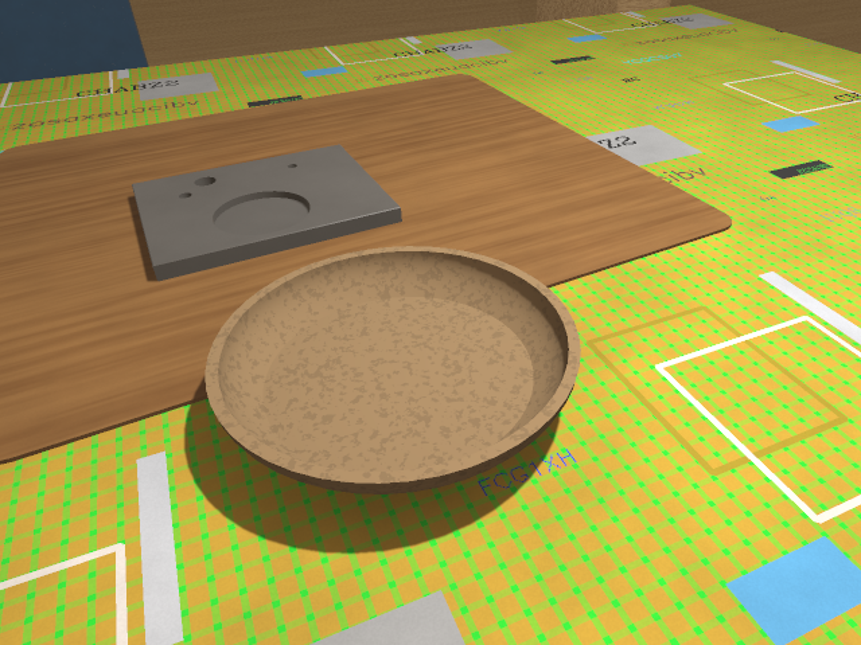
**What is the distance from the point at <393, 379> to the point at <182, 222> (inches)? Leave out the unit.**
7.2

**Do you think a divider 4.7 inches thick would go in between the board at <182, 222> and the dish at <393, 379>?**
no

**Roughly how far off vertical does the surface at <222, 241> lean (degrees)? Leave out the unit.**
88

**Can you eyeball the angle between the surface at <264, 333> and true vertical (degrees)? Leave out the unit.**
42

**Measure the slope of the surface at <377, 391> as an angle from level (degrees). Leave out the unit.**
0

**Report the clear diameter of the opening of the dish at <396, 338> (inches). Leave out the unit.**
5.3

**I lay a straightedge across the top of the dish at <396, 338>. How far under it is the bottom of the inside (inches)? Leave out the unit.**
0.7

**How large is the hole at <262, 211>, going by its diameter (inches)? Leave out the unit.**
2.1

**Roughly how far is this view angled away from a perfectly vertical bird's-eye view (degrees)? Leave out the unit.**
53

